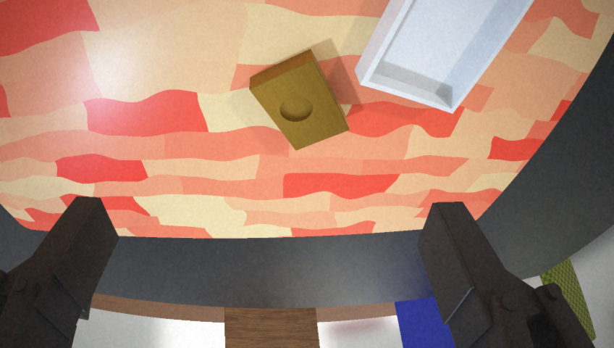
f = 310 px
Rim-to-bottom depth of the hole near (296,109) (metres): 0.003
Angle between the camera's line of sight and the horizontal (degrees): 38
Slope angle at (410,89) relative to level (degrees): 90
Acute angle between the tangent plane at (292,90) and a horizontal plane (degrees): 0
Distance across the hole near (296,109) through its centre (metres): 0.022
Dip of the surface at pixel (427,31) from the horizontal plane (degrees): 0
